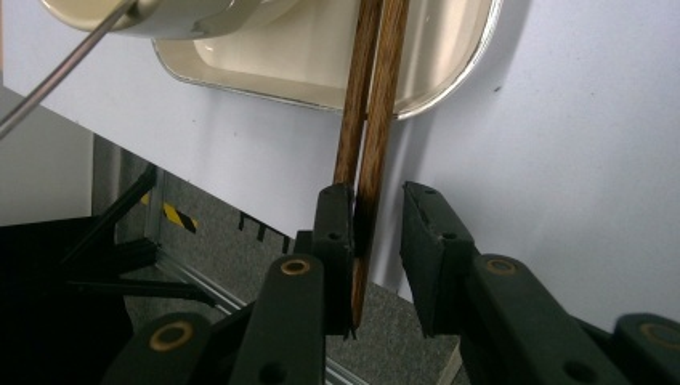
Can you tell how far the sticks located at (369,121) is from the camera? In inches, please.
4.2 inches
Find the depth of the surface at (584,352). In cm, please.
4.8 centimeters
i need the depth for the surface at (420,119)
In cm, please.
11.9 centimeters
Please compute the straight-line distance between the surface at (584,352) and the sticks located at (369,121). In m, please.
0.078 meters
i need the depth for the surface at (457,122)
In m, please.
0.113 meters
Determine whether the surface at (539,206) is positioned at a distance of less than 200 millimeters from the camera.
yes
